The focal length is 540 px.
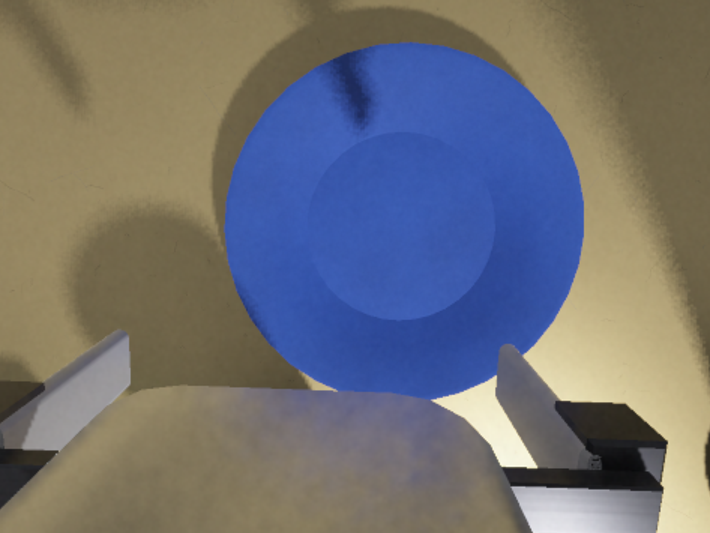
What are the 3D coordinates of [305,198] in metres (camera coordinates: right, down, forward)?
(-0.022, -0.030, 0.244)

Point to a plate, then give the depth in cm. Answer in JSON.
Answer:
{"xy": [404, 221], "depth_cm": 24.8}

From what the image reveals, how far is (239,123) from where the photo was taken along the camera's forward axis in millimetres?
244

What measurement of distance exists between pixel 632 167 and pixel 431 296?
0.11m

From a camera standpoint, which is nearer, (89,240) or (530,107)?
(530,107)

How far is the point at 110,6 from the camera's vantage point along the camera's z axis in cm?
23.5

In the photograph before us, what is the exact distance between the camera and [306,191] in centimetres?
24.4

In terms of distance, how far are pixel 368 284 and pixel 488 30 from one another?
4.90 inches

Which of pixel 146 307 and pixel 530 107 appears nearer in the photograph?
pixel 530 107

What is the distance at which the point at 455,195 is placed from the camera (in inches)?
9.72

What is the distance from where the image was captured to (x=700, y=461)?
274 mm

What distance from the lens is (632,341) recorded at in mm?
264

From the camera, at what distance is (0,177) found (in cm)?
24.6

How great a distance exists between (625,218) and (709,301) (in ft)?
0.19

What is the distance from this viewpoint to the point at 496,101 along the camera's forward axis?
0.23 metres

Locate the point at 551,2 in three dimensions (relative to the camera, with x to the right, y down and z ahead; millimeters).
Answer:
(86, -115, 238)

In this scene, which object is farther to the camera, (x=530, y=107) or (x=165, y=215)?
(x=165, y=215)
